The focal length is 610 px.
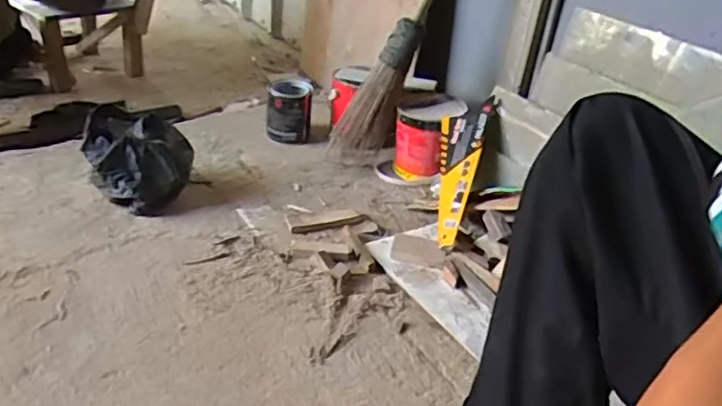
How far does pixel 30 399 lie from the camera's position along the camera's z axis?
0.790 metres

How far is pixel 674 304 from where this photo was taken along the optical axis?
0.467m

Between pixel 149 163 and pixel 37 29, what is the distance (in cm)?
76.2

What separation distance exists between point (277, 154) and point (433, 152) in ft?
1.207

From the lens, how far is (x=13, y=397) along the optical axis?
792mm

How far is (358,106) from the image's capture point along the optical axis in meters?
1.268

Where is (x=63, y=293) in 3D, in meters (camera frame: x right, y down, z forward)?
(-0.468, 0.142, 0.966)

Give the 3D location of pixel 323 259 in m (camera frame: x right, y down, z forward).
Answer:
(-0.066, 0.098, 1.060)

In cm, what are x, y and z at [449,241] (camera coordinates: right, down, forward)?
(15.9, 6.8, 110.2)

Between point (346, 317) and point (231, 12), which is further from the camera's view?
point (231, 12)

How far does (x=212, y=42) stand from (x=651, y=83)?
63.17 inches

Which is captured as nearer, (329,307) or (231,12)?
(329,307)

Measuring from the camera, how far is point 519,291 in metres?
0.572

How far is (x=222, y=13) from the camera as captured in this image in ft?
8.275

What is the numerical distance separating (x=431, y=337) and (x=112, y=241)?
0.582m

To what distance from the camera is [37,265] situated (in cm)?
102.1

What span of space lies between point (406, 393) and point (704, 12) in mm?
790

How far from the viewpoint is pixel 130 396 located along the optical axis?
809mm

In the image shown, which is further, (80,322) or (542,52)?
(542,52)

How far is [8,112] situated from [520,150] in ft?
4.049

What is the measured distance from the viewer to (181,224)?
114.0 centimetres

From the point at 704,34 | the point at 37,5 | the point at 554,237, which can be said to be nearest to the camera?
the point at 554,237

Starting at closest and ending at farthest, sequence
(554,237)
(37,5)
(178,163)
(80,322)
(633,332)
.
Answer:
(633,332) < (554,237) < (80,322) < (178,163) < (37,5)
